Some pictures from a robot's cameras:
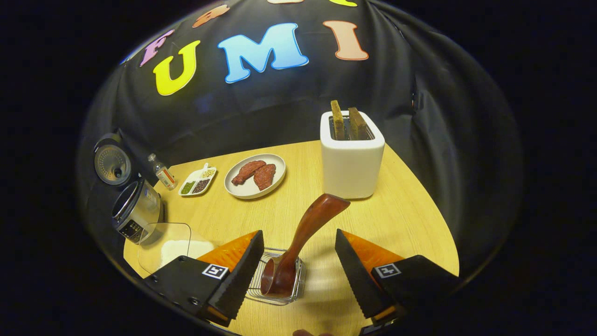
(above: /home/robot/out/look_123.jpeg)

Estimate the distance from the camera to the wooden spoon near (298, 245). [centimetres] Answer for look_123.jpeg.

13.4

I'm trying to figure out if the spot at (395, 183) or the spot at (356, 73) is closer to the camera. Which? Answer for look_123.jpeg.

spot at (395, 183)

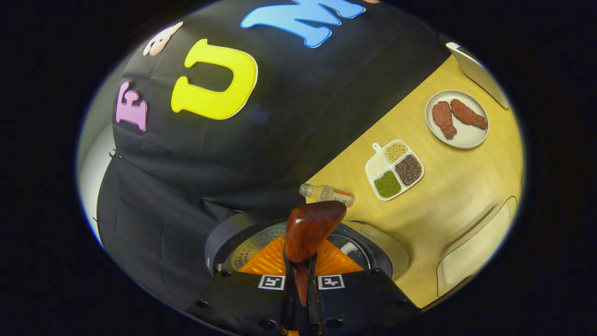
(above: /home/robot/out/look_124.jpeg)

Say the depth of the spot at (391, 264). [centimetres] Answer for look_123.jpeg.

6.2

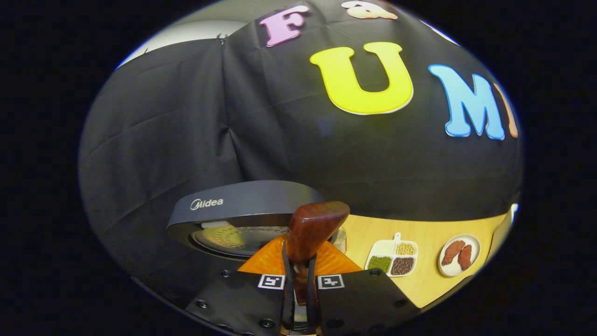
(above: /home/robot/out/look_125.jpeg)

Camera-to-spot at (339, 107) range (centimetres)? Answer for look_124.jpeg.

44.8

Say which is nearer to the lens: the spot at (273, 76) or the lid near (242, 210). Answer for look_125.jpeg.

lid near (242, 210)

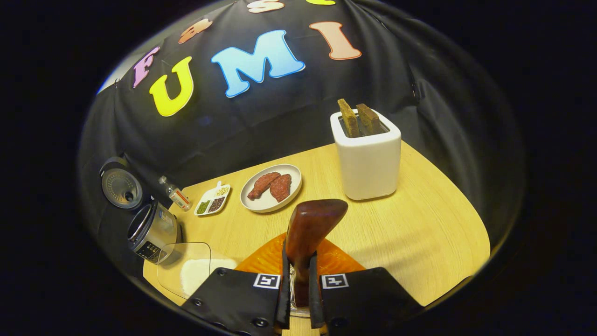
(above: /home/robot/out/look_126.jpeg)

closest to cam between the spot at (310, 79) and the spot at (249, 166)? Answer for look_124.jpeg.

spot at (310, 79)

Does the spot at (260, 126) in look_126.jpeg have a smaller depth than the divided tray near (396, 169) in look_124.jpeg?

No.

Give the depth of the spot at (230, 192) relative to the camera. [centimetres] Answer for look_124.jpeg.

72.7

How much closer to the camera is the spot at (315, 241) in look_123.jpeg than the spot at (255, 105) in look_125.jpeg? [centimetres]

34.7

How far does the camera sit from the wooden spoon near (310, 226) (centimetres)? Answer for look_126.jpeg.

7.7

